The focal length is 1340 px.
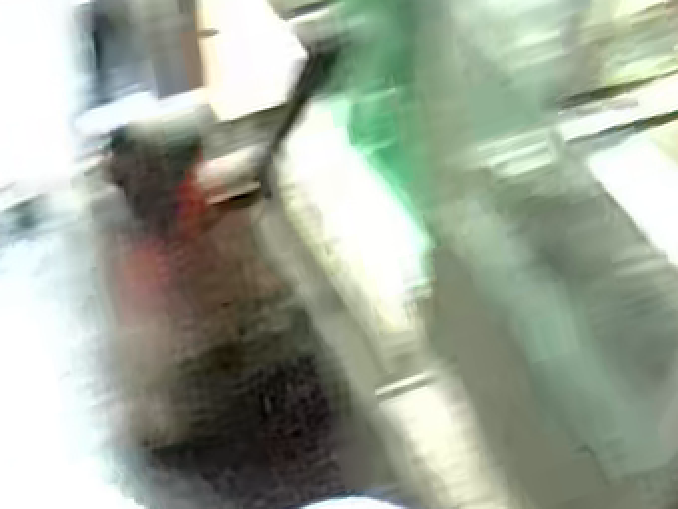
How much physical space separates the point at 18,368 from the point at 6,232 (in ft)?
0.406

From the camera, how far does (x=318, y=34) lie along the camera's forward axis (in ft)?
3.185

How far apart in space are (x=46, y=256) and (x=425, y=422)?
29.7cm

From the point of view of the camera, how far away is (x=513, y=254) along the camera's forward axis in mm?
629

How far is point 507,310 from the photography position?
62.8cm

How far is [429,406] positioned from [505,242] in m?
0.166

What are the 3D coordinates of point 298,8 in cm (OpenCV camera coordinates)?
(-2.9, -17.3, 96.1)

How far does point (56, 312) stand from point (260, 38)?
0.873ft

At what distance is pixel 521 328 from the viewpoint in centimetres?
62.2

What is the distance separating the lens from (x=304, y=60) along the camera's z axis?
0.977 metres

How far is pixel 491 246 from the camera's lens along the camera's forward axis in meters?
0.636

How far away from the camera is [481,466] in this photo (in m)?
0.749

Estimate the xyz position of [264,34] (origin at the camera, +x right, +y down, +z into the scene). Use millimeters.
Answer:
(-54, -159, 989)

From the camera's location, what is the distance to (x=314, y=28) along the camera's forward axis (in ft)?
3.183

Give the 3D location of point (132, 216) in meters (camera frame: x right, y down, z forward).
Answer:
(-0.100, -0.018, 0.654)

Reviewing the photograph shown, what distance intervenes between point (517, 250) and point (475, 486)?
0.174 meters

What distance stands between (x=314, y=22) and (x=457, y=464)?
367mm

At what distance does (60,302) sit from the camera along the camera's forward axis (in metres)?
0.870
